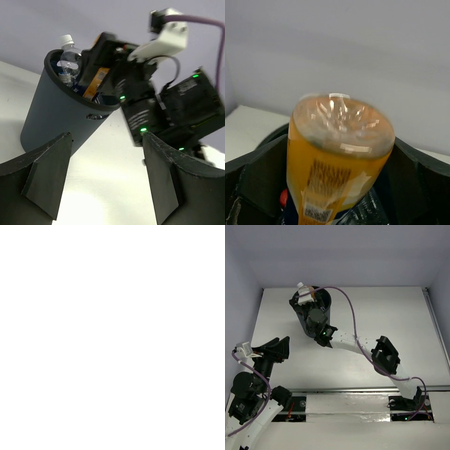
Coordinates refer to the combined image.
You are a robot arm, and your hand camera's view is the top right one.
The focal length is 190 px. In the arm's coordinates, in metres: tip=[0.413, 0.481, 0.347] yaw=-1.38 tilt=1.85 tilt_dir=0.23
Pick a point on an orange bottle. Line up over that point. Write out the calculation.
Orange bottle: at (333, 159)
Spot straight below the gripper: (336, 137)
Offset right in the image: about -0.003 m
Offset up in the image: about -0.048 m
Image right, in the arm's axes = (cos(yaw), sin(yaw)) = (cos(-1.38), sin(-1.38)) = (0.190, -0.982)
Image up, in the arm's axes = (-sin(yaw), cos(yaw)) = (0.982, 0.190)
Move = offset right * image right + offset up * image up = -0.003 * (0.190, -0.982) + (-0.048) * (0.982, 0.190) = (-0.048, -0.006) m
Target = tip + move = (0.413, 0.481) + (-0.048, -0.006) = (0.365, 0.475) m
Distance to move = sqrt((-0.048)^2 + (-0.006)^2) = 0.048 m
Lined up before moving (within 0.02 m)? 0.048 >= 0.02, so no
